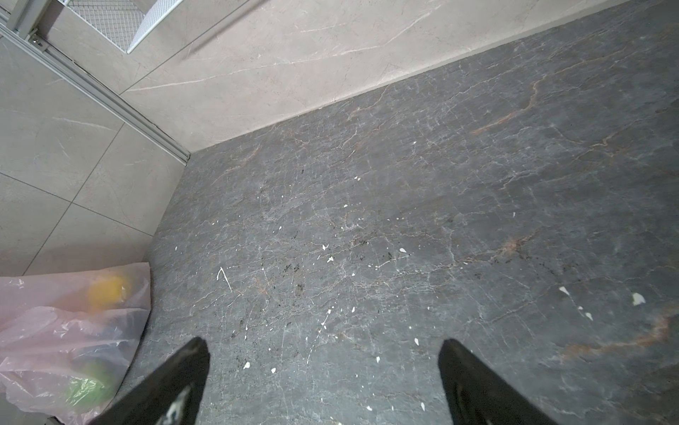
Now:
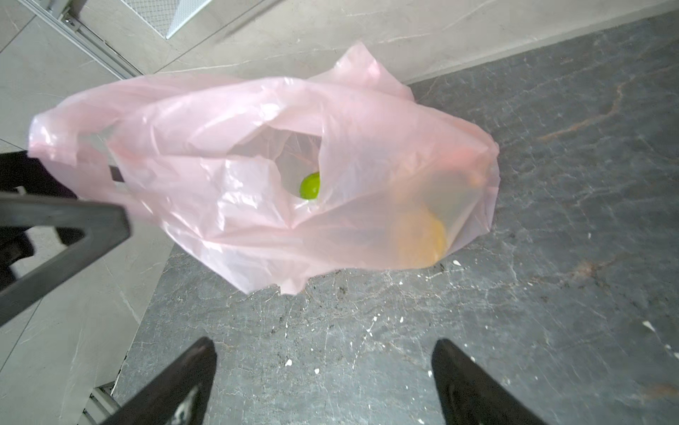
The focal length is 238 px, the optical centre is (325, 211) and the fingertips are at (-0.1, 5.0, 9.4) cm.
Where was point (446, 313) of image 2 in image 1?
[393, 299]
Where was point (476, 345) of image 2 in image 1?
[419, 326]
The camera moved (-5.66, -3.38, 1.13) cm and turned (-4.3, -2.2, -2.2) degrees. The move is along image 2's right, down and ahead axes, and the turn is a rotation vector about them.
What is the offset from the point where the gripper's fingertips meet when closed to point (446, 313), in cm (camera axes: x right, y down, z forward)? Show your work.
Match in image 1: (393, 299)
Lens distortion: small
Without the rotation = (393, 299) rotated by (4.3, 2.2, 2.2) degrees = (398, 283)
Parallax in x = 398 - 446 = -48 px
Pixels from centre = 398 - 325 = 73 px
Depth = (focal length × move right - pixels from centre × move ahead) / parallax = (238 × (-5.66) - 73 × 1.13) / (-48) = (-1347.08 - 82.49) / (-48) = -1429.57 / (-48) = 29.8 cm
Right of the camera ≈ 15.2 cm
Down from the camera ≈ 11.9 cm
From the fingertips = (right, down, depth) - fingertips = (15.2, 11.9, 29.8) - (-0.1, 5.0, 9.4) = (15.3, 6.9, 20.4) cm
If I closed now, would that point be between the fingertips? no
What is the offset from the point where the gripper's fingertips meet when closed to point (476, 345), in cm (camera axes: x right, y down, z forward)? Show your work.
Match in image 1: (419, 326)
Lens distortion: small
Without the rotation = (419, 326) rotated by (4.3, 2.2, 2.2) degrees = (422, 310)
Parallax in x = 422 - 476 = -54 px
Pixels from centre = 422 - 325 = 97 px
Depth = (focal length × move right - pixels from centre × move ahead) / parallax = (238 × (-5.66) - 97 × 1.13) / (-54) = (-1347.08 - 109.61) / (-54) = -1456.69 / (-54) = 27.0 cm
Right of the camera ≈ 17.2 cm
Down from the camera ≈ 14.2 cm
From the fingertips = (right, down, depth) - fingertips = (17.2, 14.2, 27.0) - (-0.1, 5.0, 9.4) = (17.3, 9.2, 17.6) cm
If I closed now, would that point be between the fingertips? no
